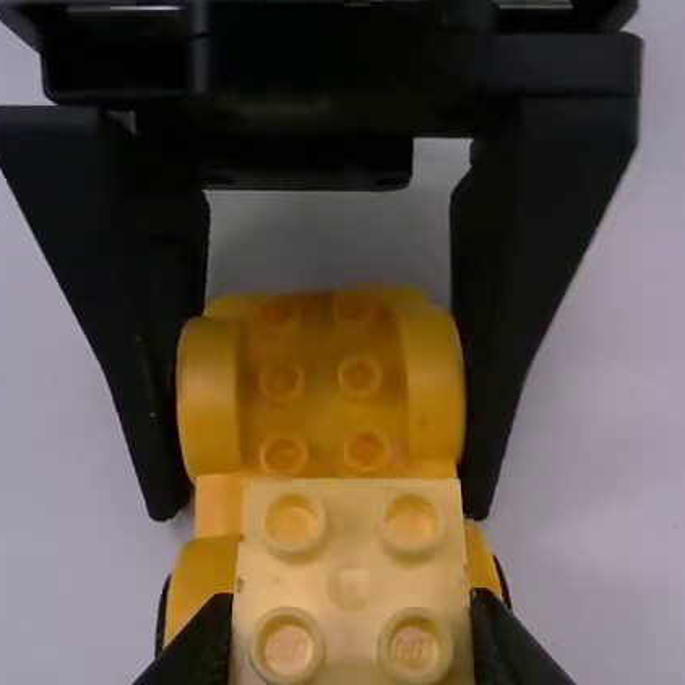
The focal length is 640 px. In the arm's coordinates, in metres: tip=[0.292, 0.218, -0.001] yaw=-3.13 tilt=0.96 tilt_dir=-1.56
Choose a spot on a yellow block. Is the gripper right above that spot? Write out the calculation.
Yellow block: at (353, 661)
Where the gripper would land: (350, 627)
Offset right in the picture ≈ 0.000 m
Offset up in the picture ≈ -0.006 m
Picture right, in the arm's axes = (cos(yaw), sin(yaw)) = (cos(-3.13), sin(-3.13)) = (-1.000, -0.012)
Picture up, in the arm's axes = (-sin(yaw), cos(yaw)) = (0.012, -1.000)
Move = offset right * picture right + offset up * picture up = 0.000 * (-1.000, -0.012) + (-0.006) * (0.012, -1.000) = (0.000, 0.006) m
Target = tip + move = (0.292, 0.218) + (0.000, 0.006) = (0.292, 0.224) m
Distance to move = sqrt(0.000^2 + 0.006^2) = 0.006 m
Lined up (within 0.02 m)? 0.006 < 0.02, so yes
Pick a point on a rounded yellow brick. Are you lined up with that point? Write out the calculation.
Rounded yellow brick: at (288, 641)
Where the gripper would land: (350, 627)
Offset right in the picture ≈ -0.009 m
Offset up in the picture ≈ -0.003 m
Picture right, in the arm's axes = (cos(yaw), sin(yaw)) = (cos(-3.13), sin(-3.13)) = (-1.000, -0.012)
Picture up, in the arm's axes = (-sin(yaw), cos(yaw)) = (0.012, -1.000)
Move = offset right * picture right + offset up * picture up = -0.009 * (-1.000, -0.012) + (-0.003) * (0.012, -1.000) = (0.009, 0.003) m
Target = tip + move = (0.292, 0.218) + (0.009, 0.003) = (0.301, 0.221) m
Distance to move = sqrt(0.009^2 + 0.003^2) = 0.009 m
Lined up (within 0.02 m)? 0.009 < 0.02, so yes
